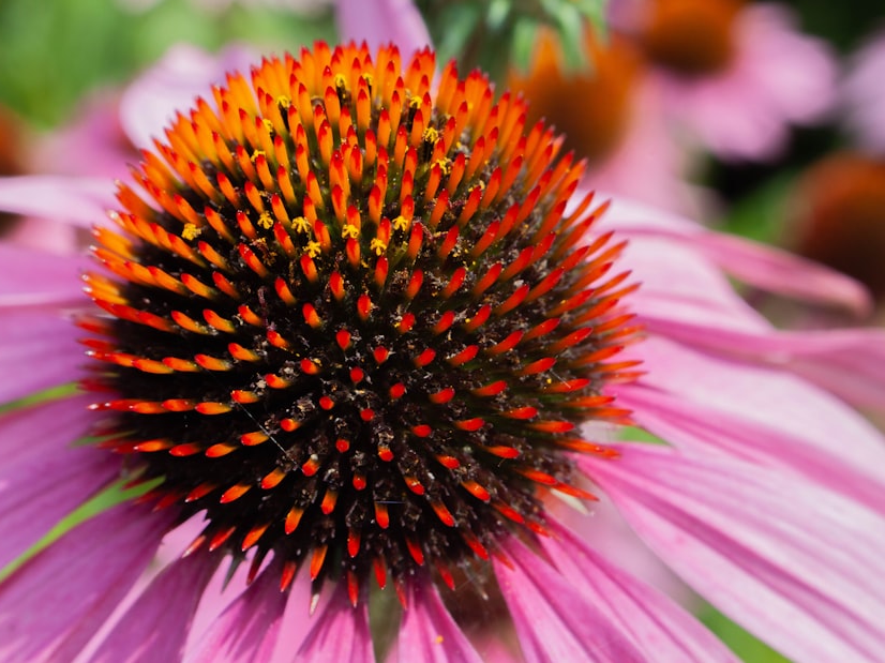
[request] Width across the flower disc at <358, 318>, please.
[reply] 3.5 centimetres
